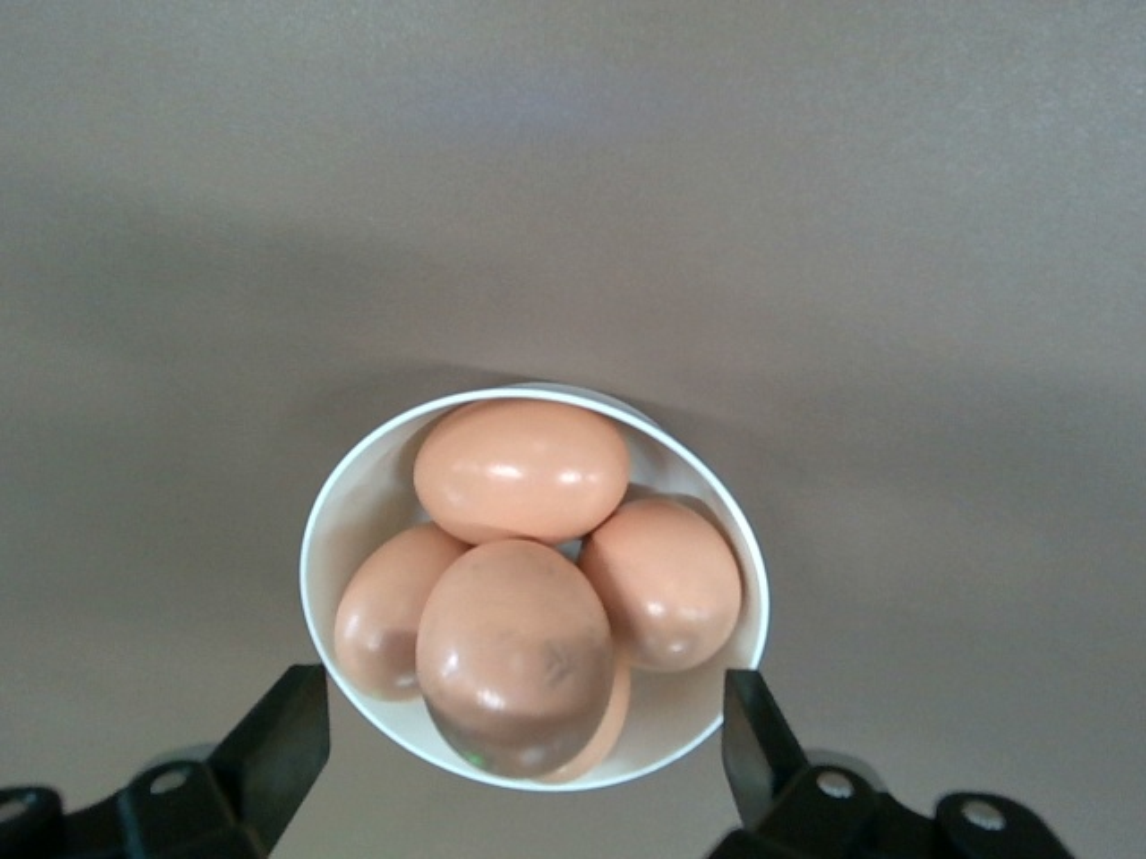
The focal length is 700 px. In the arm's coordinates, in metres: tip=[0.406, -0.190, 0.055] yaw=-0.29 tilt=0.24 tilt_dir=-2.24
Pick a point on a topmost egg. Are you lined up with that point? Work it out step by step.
Topmost egg: pixel (514, 652)
Spot straight below the gripper: (531, 684)
Gap right in the image ~ -0.001 m
Gap up in the image ~ 0.018 m
Image right, in the arm's axes = (cos(yaw), sin(yaw)) = (cos(-0.29), sin(-0.29)) = (0.958, -0.286)
Image up, in the arm's axes = (-sin(yaw), cos(yaw)) = (0.286, 0.958)
Move = gap right * image right + gap up * image up = -0.001 * (0.958, -0.286) + 0.018 * (0.286, 0.958) = (0.004, 0.018) m
Goal = tip + move = (0.406, -0.190) + (0.004, 0.018) = (0.410, -0.172) m
Distance to move = sqrt(0.004**2 + 0.018**2) = 0.018 m
Lined up (within 0.02 m)? 0.018 < 0.02, so yes
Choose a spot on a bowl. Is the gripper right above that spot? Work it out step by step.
Bowl: pixel (341, 537)
Spot straight below the gripper: (531, 684)
Gap right in the image ~ -0.054 m
Gap up in the image ~ 0.024 m
Image right, in the arm's axes = (cos(yaw), sin(yaw)) = (cos(-0.29), sin(-0.29)) = (0.958, -0.286)
Image up, in the arm's axes = (-sin(yaw), cos(yaw)) = (0.286, 0.958)
Move = gap right * image right + gap up * image up = -0.054 * (0.958, -0.286) + 0.024 * (0.286, 0.958) = (-0.045, 0.038) m
Goal = tip + move = (0.406, -0.190) + (-0.045, 0.038) = (0.361, -0.152) m
Distance to move = sqrt((-0.045)**2 + 0.038**2) = 0.059 m
Lined up (within 0.02 m)? 0.059 >= 0.02, so no
